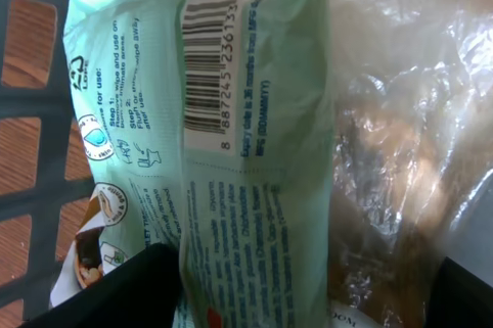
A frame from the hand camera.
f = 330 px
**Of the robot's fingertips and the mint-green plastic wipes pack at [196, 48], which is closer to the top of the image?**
The mint-green plastic wipes pack at [196, 48] is nearer the top of the image than the robot's fingertips.

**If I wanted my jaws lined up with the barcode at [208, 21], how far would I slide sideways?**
Roughly 1.6 centimetres to the left.

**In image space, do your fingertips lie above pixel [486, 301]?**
Yes.

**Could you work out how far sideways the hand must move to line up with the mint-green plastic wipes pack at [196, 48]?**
Maybe 1.9 centimetres to the left.

